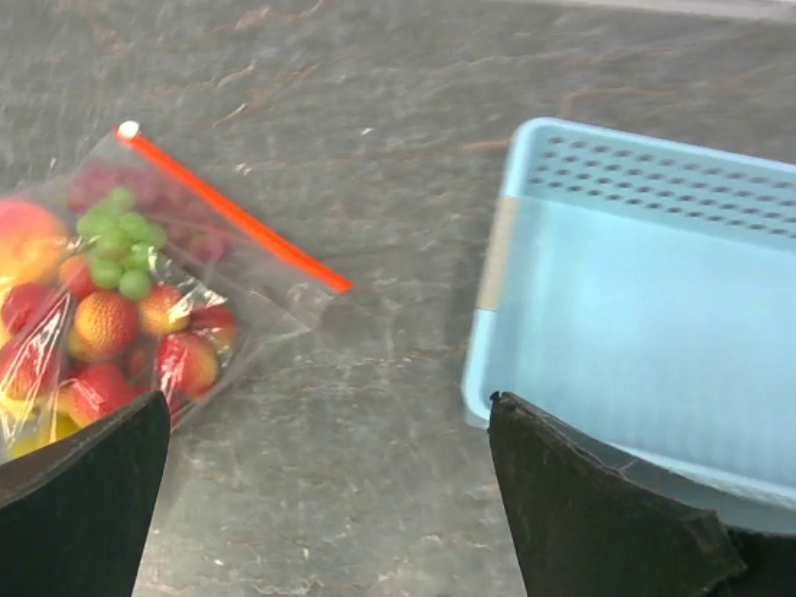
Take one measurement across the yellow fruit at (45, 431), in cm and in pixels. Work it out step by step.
Real size ≈ 4.2 cm
Endpoints: (10, 449), (71, 419)
Size in the image = √((71 - 10)² + (449 - 419)²) = 68 px
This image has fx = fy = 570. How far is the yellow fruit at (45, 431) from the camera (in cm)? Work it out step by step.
Distance = focal length × real size / size in the image = 570 × 4.2 / 68 = 35.2 cm
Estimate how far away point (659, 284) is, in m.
0.42
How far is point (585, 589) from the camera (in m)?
0.09
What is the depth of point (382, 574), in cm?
37.3
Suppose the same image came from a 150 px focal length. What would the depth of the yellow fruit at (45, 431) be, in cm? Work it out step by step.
Distance = focal length × real size / size in the image = 150 × 4.2 / 68 = 9.3 cm
